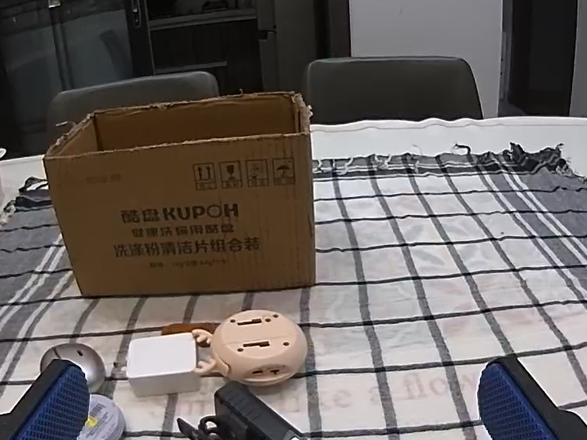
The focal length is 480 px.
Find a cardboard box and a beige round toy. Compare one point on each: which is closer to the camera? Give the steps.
Cardboard box: pixel (186, 197), depth ~ 38.7 cm
Beige round toy: pixel (259, 347), depth ~ 32.8 cm
Depths: 32.8 < 38.7
Closer: beige round toy
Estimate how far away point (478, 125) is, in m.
0.84
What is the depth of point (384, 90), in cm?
91.2
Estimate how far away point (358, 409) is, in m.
0.31
